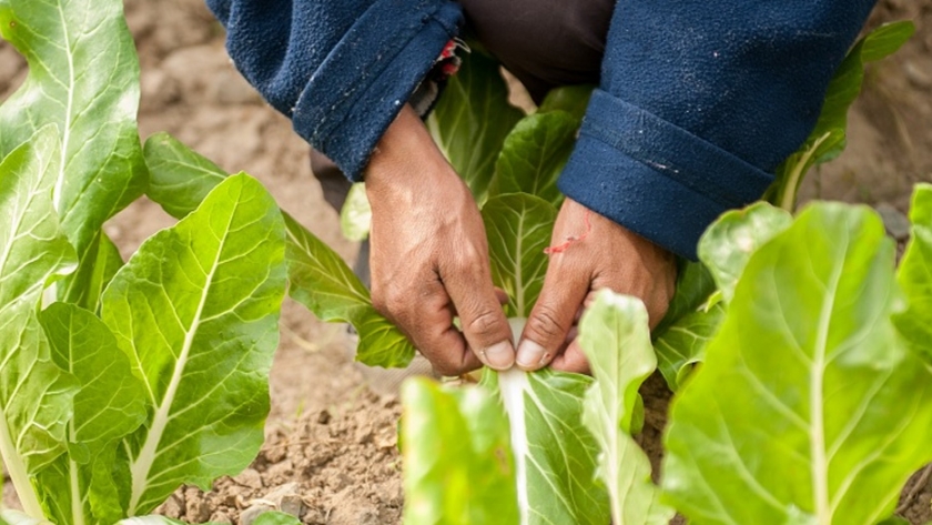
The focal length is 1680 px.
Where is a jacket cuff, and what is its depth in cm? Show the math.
Location: (654, 174)
Edges: (576, 145), (742, 205)
Span in the image = sqrt((742 - 576)**2 + (205 - 145)**2) = 177 px
Real span ~ 10.5 cm
Depth = focal length * real span / span in the image = 1680 * 10.5 / 177 = 99.7 cm
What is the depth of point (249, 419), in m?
0.98
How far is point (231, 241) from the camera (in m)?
0.95
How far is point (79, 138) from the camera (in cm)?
101.7
